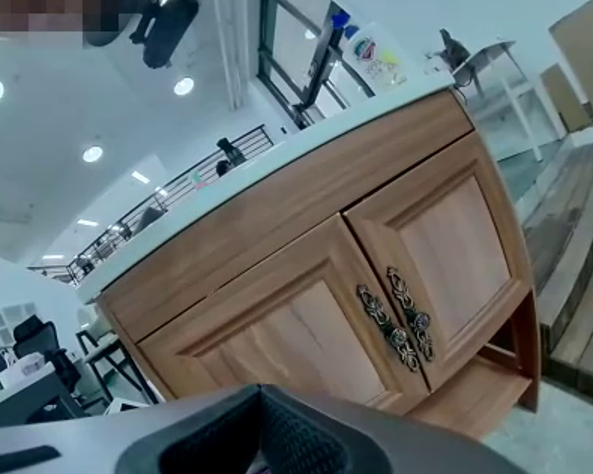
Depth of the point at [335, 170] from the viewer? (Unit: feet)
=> 0.8ft
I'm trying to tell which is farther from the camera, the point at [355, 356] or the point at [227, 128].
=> the point at [227, 128]
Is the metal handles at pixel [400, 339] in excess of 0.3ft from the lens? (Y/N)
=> Y
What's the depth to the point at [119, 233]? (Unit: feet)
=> 16.0ft
